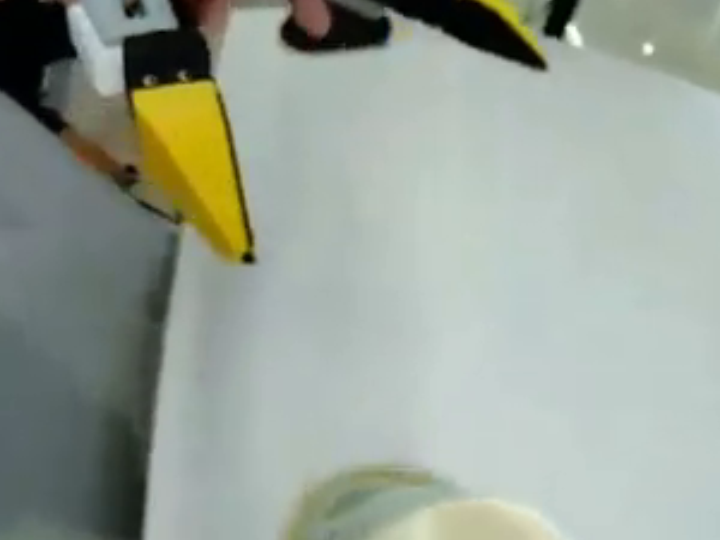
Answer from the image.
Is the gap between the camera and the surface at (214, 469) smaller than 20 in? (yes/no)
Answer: Yes
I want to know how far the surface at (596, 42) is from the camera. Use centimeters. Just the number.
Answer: 213.0
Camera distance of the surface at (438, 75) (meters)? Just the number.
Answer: 0.431
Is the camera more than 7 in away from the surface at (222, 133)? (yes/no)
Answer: No
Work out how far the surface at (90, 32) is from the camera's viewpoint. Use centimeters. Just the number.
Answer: 12.7
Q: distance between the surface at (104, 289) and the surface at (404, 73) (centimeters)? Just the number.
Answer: 30.7
